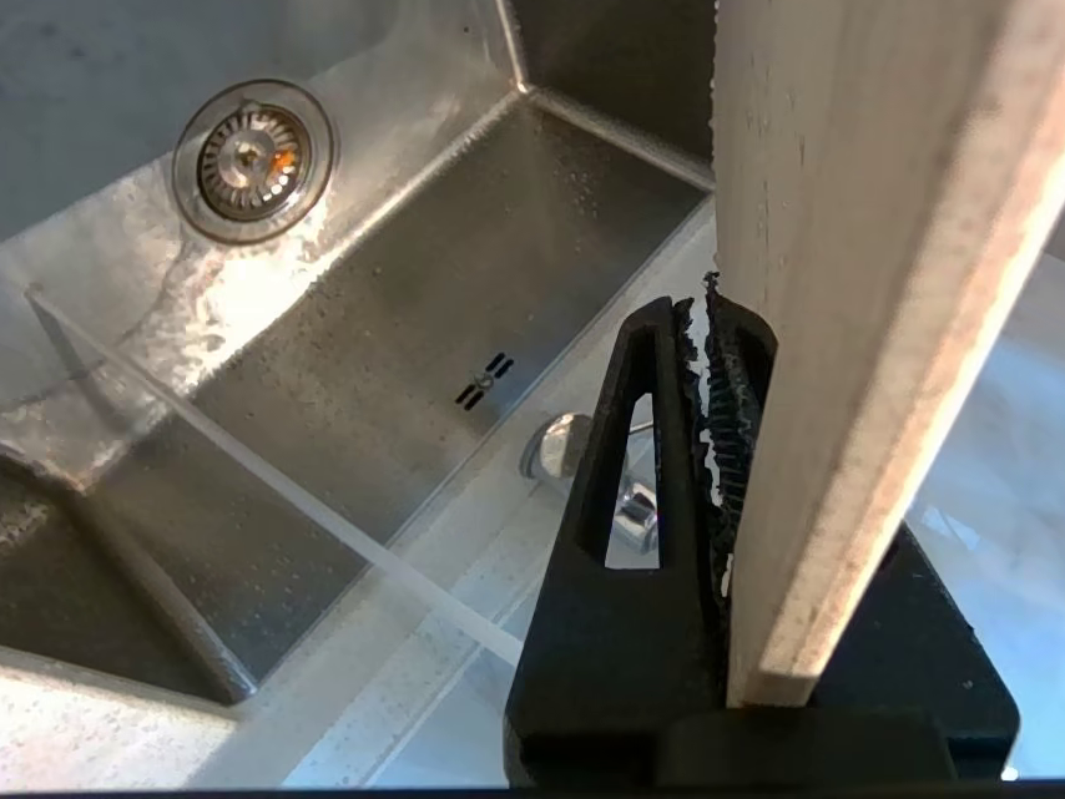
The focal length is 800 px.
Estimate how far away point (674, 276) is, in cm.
62.0
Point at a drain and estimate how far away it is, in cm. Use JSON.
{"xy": [251, 161], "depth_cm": 53.6}
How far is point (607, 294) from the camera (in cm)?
60.8
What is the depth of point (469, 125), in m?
0.68
